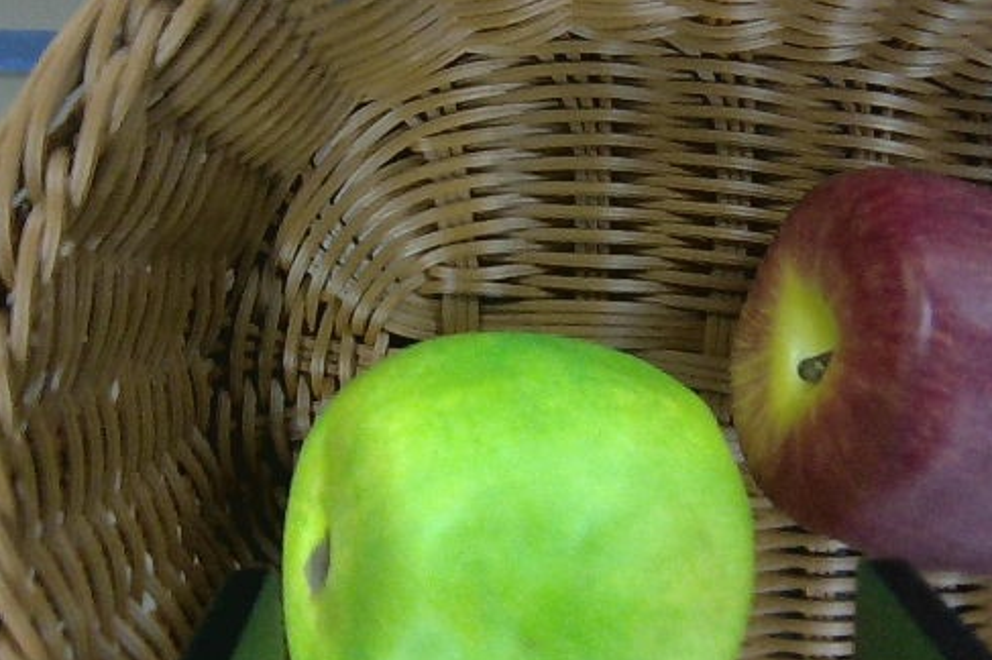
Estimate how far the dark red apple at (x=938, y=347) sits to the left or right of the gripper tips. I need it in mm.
Approximately 61 mm right.
